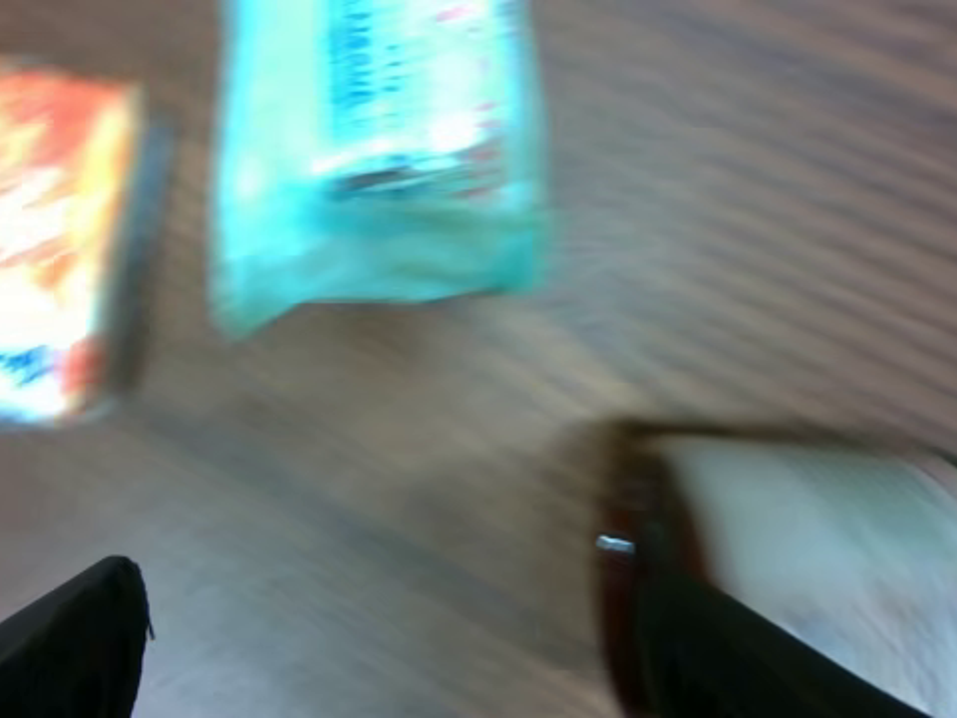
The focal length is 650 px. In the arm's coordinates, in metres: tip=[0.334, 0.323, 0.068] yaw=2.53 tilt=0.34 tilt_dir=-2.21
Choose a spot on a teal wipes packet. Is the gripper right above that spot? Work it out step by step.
Teal wipes packet: pixel (379, 200)
Spot straight below the gripper: (397, 466)
Offset right in the image ≈ -0.004 m
Offset up in the image ≈ 0.063 m
Image right, in the arm's axes = (cos(yaw), sin(yaw)) = (cos(2.53), sin(2.53)) = (-0.819, 0.574)
Image up, in the arm's axes = (-sin(yaw), cos(yaw)) = (-0.574, -0.819)
Move = offset right × image right + offset up × image up = -0.004 × (-0.819, 0.574) + 0.063 × (-0.574, -0.819) = (-0.033, -0.054) m
Target = tip + move = (0.334, 0.323) + (-0.033, -0.054) = (0.301, 0.269) m
Length of the move = √((-0.033)² + (-0.054)²) = 0.063 m
Lined up (within 0.02 m)? 0.063 ≥ 0.02, so no
